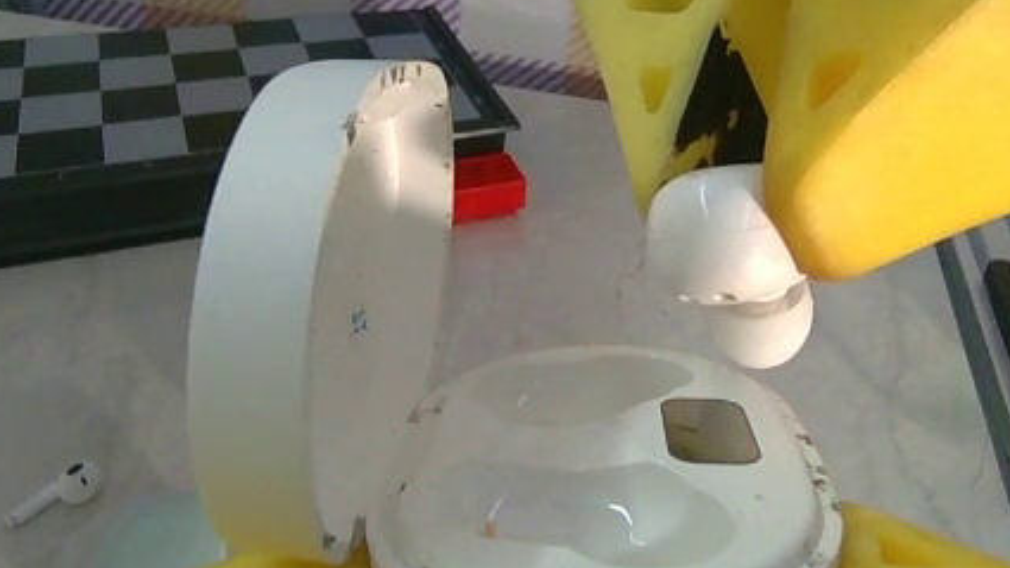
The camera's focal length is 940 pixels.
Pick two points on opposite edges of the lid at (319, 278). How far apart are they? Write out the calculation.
True size ~ 3.6 cm
Edge pixels: (282, 551), (349, 61)
Size in pixels = sqrt((349 - 282)**2 + (551 - 61)**2) = 495 px
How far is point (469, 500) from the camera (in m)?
0.073
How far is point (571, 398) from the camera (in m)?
0.088
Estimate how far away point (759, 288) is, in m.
0.090
